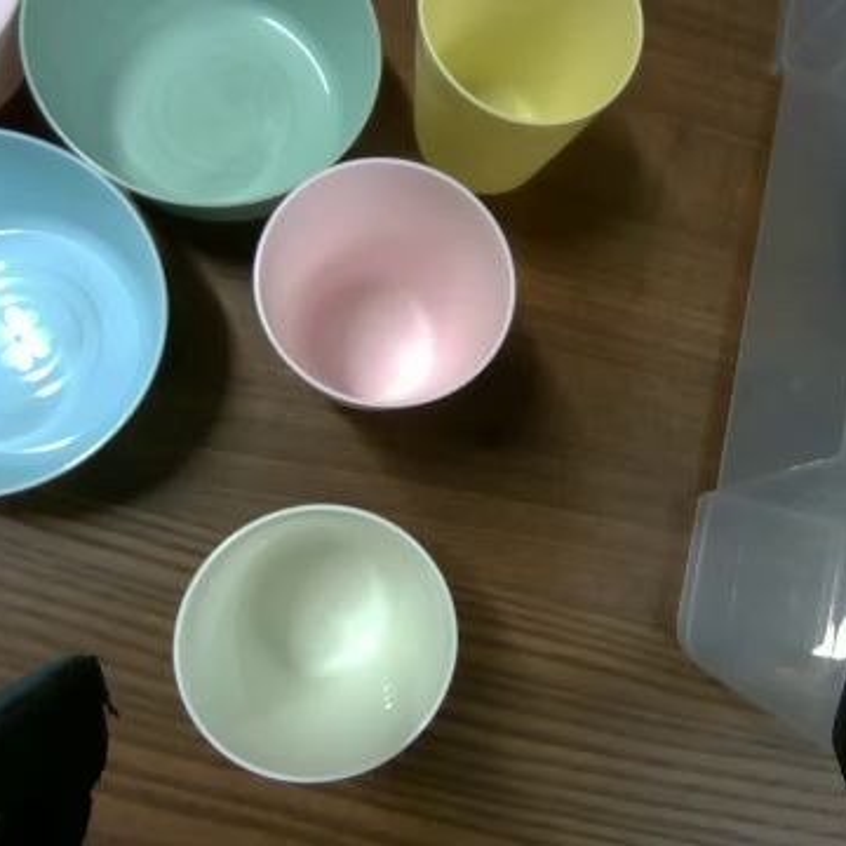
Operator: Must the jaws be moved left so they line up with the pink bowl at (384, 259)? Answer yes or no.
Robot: Yes
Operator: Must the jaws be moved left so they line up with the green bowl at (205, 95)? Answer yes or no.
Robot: Yes
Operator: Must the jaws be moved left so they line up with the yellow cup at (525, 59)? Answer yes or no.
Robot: No
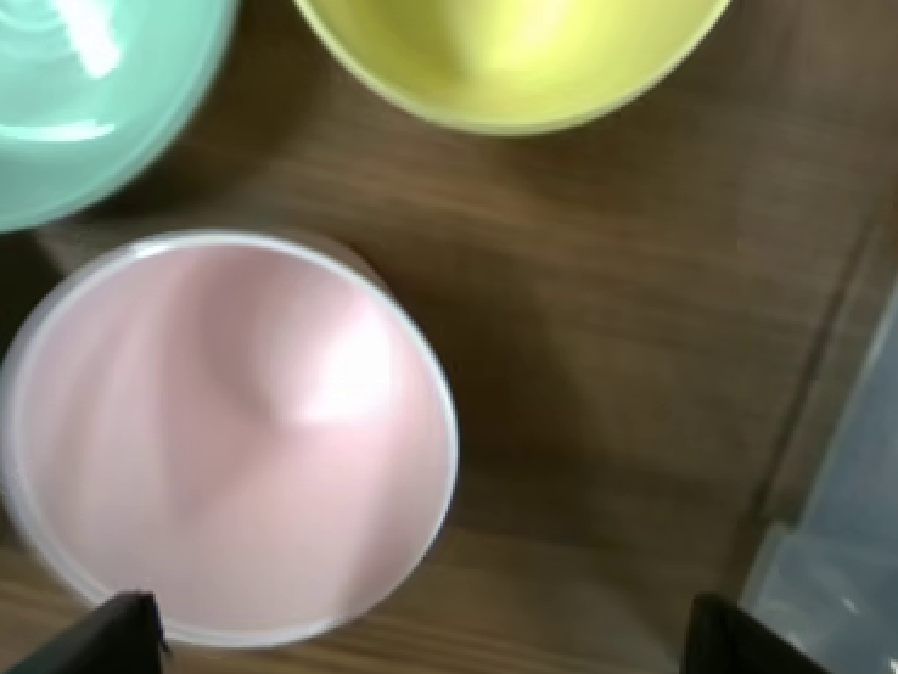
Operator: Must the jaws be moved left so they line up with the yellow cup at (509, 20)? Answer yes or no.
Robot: No
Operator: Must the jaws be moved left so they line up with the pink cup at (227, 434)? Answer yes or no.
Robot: Yes
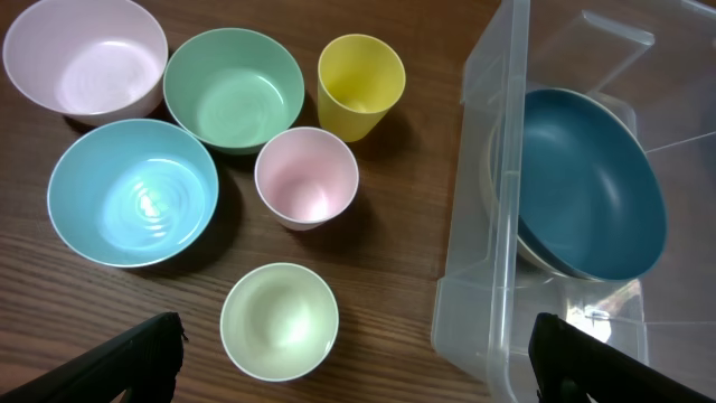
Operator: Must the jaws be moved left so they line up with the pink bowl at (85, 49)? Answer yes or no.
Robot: Yes
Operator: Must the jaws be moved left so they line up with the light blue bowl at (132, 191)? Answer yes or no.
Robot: Yes
